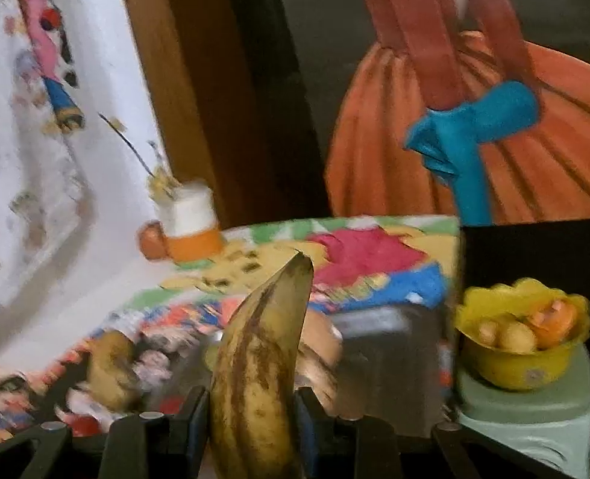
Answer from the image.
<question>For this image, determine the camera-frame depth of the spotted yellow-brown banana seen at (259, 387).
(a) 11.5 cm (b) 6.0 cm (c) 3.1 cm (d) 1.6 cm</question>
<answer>a</answer>
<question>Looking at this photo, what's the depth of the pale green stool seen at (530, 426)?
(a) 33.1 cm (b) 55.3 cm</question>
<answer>b</answer>
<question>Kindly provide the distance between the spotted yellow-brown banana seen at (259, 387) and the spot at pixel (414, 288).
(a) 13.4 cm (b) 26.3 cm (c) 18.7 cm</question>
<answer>b</answer>
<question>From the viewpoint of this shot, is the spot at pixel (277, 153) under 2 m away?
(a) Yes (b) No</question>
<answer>a</answer>
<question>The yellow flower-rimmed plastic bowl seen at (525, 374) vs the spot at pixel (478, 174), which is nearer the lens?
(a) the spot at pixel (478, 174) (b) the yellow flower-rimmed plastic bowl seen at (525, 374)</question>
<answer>b</answer>
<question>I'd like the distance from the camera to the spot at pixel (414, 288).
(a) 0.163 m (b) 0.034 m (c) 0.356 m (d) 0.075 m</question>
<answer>c</answer>
